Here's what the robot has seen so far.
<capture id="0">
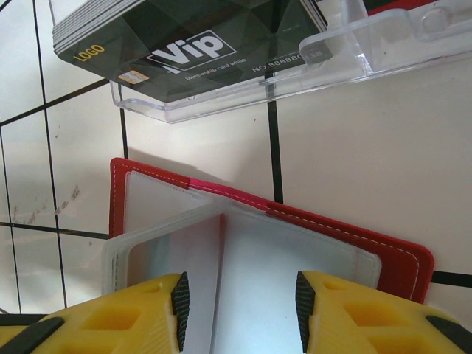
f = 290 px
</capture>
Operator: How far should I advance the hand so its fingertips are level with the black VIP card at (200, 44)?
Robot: 3.7 cm
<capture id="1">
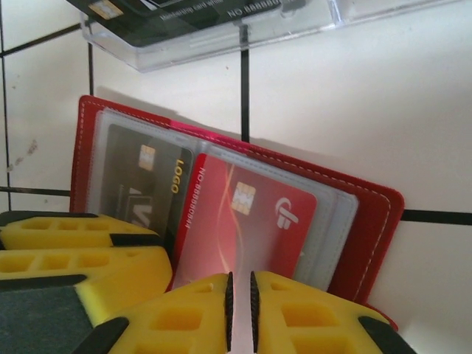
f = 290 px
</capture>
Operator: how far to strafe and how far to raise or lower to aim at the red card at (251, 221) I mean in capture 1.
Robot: 0.4 cm to the right, 1.0 cm up
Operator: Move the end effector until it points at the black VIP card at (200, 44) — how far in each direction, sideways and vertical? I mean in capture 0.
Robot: 1.4 cm to the left, 7.0 cm up
